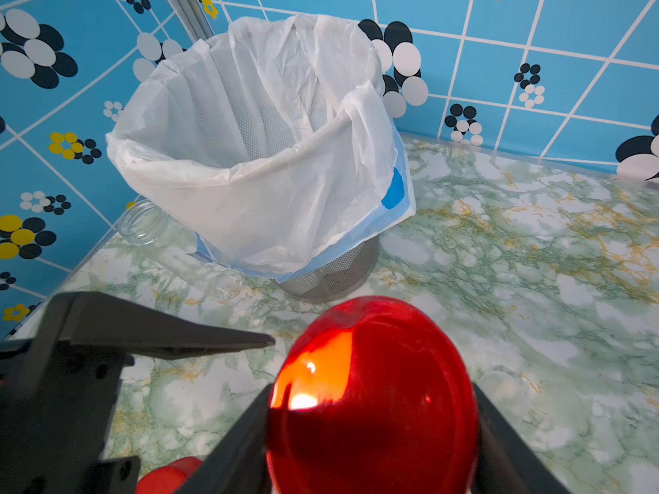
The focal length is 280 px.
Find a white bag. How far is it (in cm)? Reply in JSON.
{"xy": [207, 171], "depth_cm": 18.7}
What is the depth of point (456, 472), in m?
0.073
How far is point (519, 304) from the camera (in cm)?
39.0
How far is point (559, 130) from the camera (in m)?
0.490
